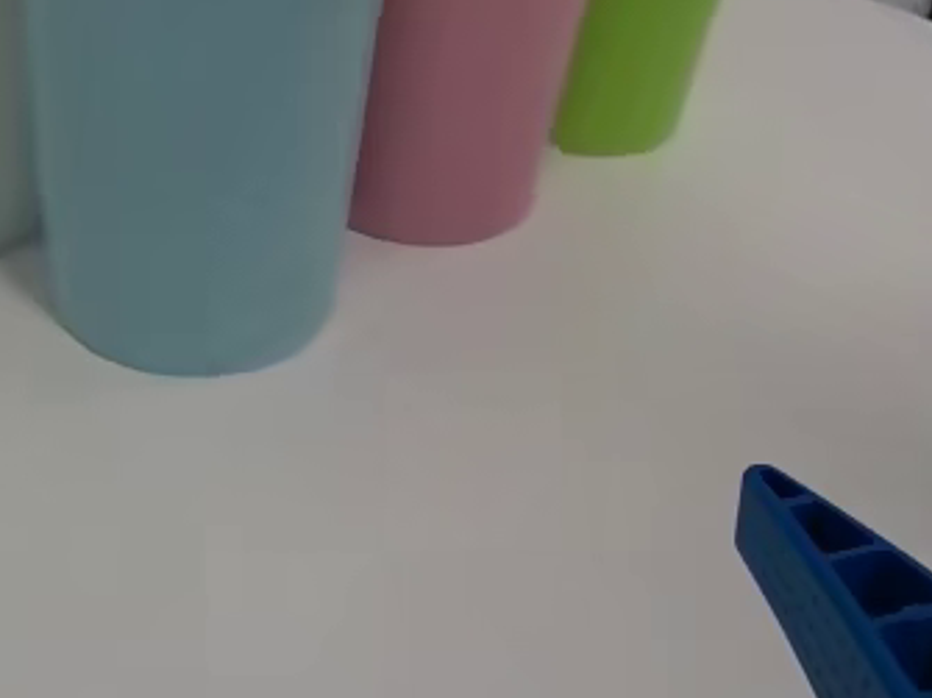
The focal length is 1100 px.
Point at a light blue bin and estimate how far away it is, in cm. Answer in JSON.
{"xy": [201, 31], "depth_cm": 41.1}
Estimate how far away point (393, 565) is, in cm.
43.6
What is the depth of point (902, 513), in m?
0.482
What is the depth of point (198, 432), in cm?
48.5
